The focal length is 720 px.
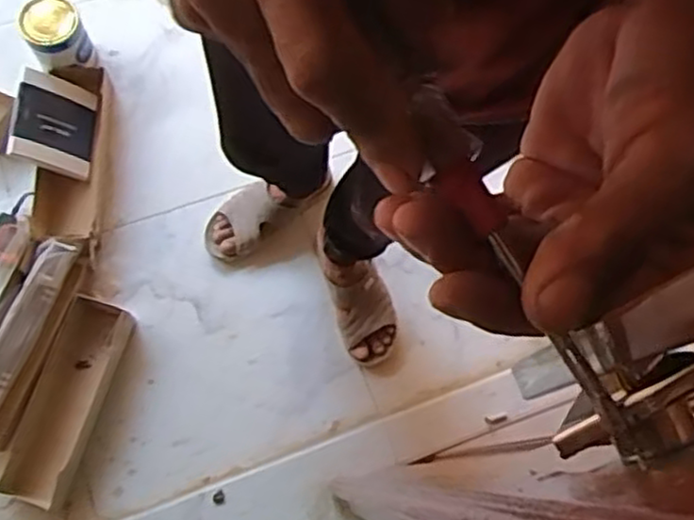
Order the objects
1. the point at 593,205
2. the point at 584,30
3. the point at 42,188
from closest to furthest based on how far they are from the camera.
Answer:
the point at 593,205 < the point at 584,30 < the point at 42,188

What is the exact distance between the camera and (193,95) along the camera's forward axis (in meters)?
1.374

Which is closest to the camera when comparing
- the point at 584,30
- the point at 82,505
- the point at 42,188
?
the point at 584,30

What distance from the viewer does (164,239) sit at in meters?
1.298

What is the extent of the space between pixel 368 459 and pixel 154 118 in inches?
29.06

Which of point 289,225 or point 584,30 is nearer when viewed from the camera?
point 584,30

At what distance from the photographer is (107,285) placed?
1.250m

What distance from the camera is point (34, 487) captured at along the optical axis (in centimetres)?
112.8

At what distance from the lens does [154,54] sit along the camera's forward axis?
1.396 metres

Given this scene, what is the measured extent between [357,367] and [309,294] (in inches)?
6.18

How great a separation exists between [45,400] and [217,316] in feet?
1.032

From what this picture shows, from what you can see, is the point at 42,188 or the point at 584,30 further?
the point at 42,188

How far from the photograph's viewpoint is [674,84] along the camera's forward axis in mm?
211

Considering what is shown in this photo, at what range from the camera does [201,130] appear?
1368 millimetres

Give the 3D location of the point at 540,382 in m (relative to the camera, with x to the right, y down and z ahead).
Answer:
(0.332, 0.211, 1.242)

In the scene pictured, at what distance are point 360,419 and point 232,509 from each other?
0.257 meters

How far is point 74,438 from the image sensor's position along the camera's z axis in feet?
3.798

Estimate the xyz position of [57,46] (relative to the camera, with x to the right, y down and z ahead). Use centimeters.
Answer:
(-55.5, -41.0, 137.0)

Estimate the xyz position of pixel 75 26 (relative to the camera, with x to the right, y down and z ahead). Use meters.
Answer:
(-0.503, -0.433, 1.324)

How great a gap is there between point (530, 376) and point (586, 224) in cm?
110.0

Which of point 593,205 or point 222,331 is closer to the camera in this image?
point 593,205

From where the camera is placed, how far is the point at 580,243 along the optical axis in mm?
204

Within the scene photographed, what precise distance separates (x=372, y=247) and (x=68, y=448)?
0.597m
